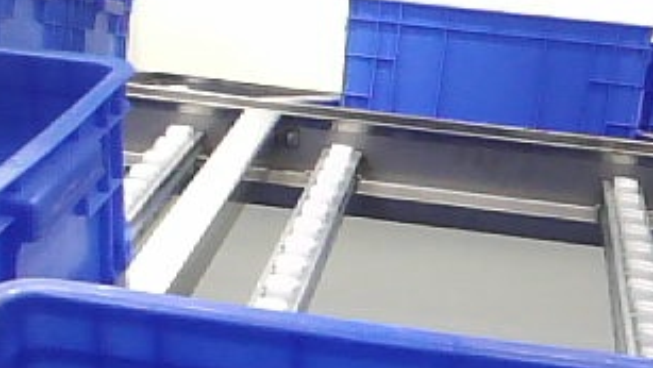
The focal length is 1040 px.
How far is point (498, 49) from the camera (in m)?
1.482
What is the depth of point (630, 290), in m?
0.886
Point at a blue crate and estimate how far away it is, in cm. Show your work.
Pixel: (424, 60)
Endpoints: (347, 52), (643, 83)
Apparent size = √((643 − 347)² + (83 − 52)²) = 298 px
Actual size ≈ 42.0 cm
Distance from the camera = focal length × actual size ÷ apparent size = 1040 × 42.0 ÷ 298 = 146.6 cm
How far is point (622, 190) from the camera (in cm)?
108.5
